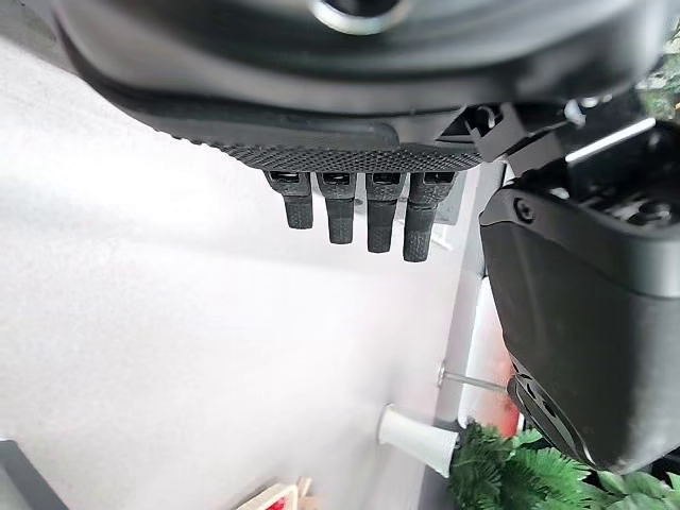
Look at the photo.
The 3D distance between the surface at (607, 442) and the surface at (612, 323) comes to 3.3 centimeters.
In this photo, of the surface at (2, 313) and the surface at (607, 442), the more distant one is the surface at (2, 313).
The estimated distance from the surface at (2, 313) to the surface at (539, 367) is 73.2 centimeters.
The surface at (650, 124) lies at a distance from the surface at (44, 86) of about 74.1 centimeters.
In this image, the depth of the surface at (612, 323) is roughly 6.2 centimeters.
From the lens, the surface at (44, 86) is about 49.7 centimeters away.
The distance between the lens and the surface at (179, 428) is 79.1 centimeters.
The z-distance from the camera to the surface at (650, 124) is 5.6 centimeters.
